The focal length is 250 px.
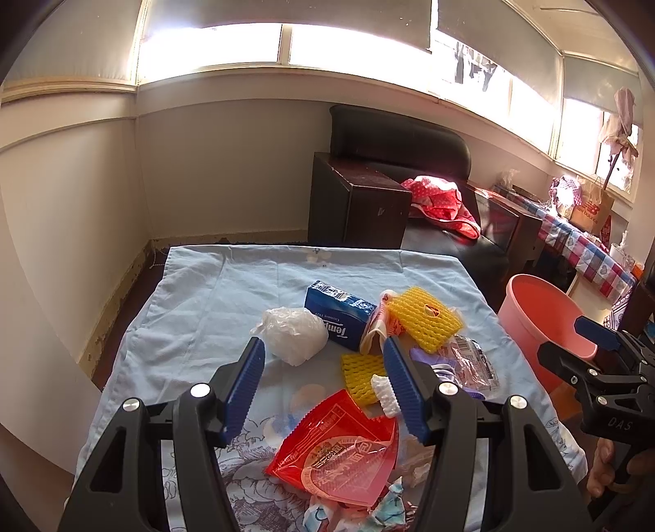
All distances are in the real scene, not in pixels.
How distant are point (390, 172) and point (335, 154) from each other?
262mm

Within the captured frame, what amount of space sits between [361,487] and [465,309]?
312 millimetres

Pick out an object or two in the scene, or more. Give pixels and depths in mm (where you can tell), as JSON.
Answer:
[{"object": "brown paper bag", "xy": [591, 208]}, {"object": "blue tissue pack", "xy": [342, 315], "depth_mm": 257}]

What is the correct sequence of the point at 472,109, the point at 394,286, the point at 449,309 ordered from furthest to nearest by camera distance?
1. the point at 472,109
2. the point at 394,286
3. the point at 449,309

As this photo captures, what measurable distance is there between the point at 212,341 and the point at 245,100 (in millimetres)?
1142

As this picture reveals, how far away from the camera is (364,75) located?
93.9cm

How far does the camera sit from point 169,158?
0.987m

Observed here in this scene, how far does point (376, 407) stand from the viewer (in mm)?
211

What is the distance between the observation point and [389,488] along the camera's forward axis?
0.115 meters

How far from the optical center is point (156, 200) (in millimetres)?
1094

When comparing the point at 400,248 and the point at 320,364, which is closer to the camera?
the point at 320,364

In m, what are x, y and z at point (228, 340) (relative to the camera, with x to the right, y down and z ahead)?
(-0.109, 0.071, 0.264)

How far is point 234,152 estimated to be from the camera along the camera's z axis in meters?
1.068

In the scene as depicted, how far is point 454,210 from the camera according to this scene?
0.975 m

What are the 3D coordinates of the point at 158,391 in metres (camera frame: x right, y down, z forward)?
(-0.164, 0.111, 0.190)

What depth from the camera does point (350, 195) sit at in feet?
2.036

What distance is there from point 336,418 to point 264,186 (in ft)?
4.068

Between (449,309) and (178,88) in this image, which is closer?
(449,309)
